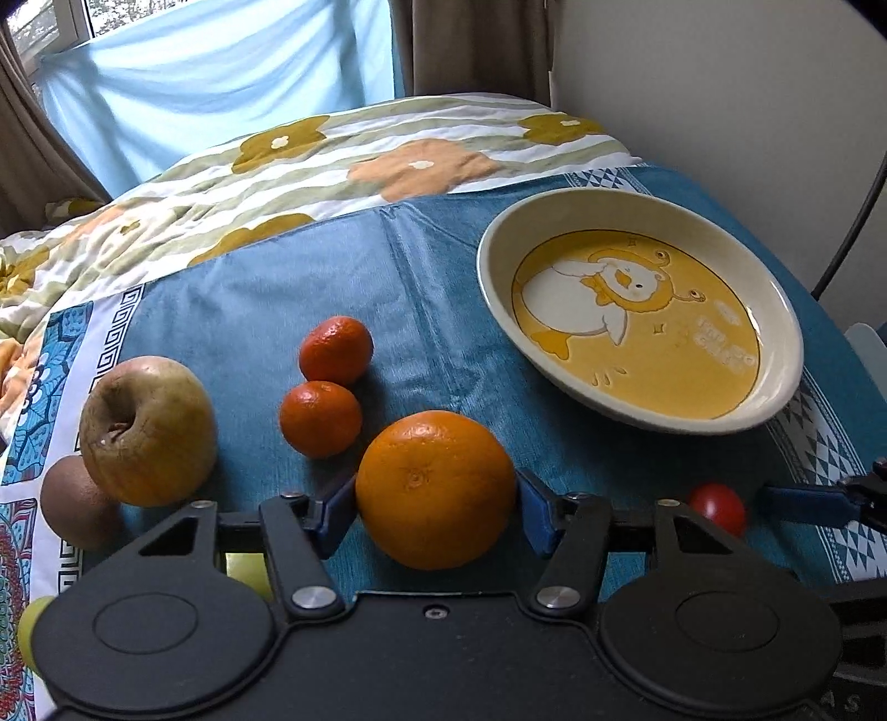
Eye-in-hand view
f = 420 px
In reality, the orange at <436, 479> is 52 mm wide.
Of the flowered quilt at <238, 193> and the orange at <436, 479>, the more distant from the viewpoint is the flowered quilt.
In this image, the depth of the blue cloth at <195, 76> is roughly 943 mm.
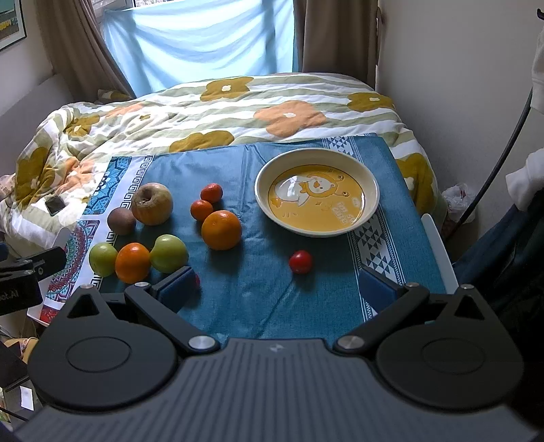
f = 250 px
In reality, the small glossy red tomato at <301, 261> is 31 mm wide.
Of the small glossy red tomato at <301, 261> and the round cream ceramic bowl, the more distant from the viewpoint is the round cream ceramic bowl.
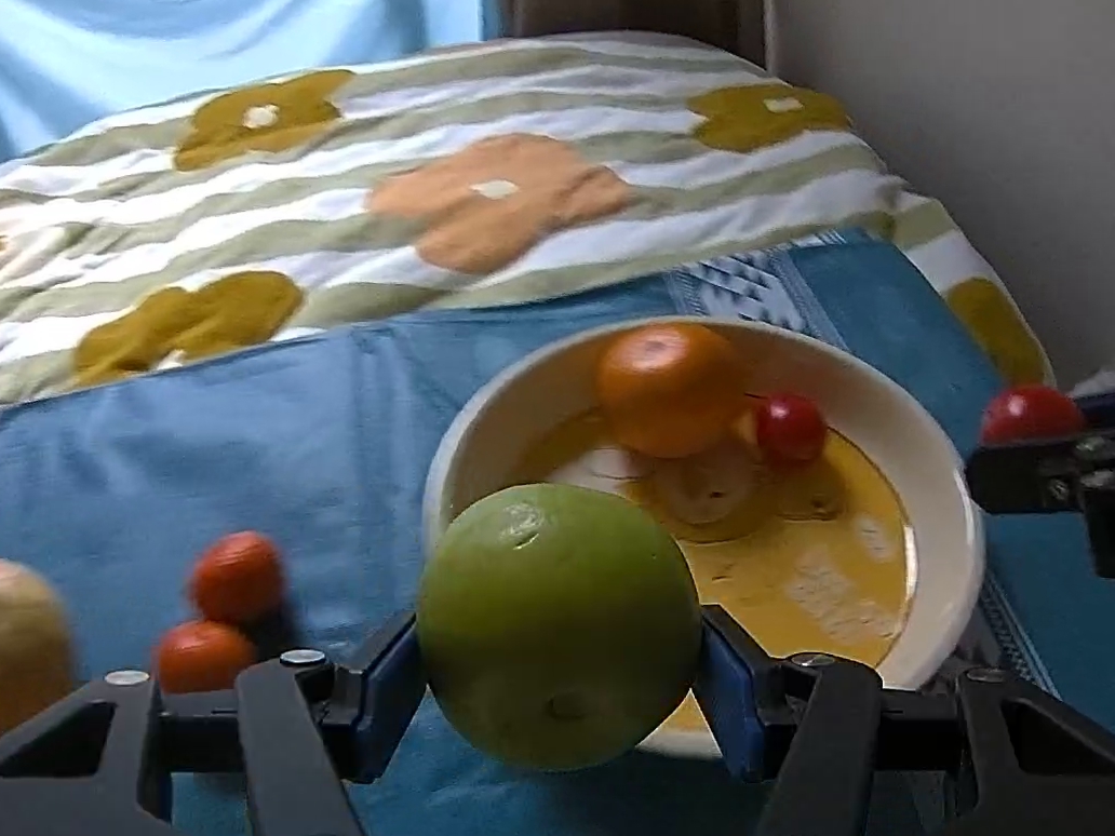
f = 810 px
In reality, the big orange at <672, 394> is 58 mm wide.
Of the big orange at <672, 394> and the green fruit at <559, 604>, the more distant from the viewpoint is the big orange.
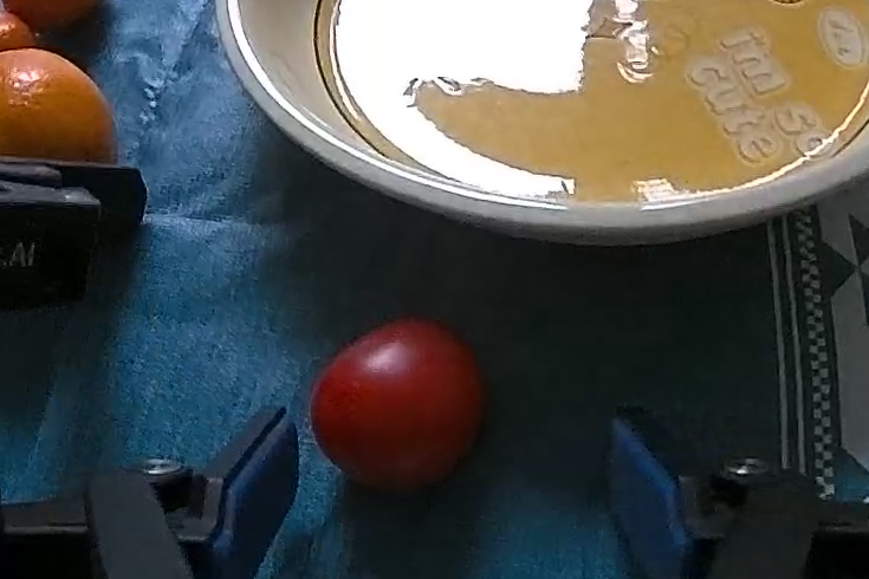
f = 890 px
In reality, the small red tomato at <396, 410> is 33 mm wide.
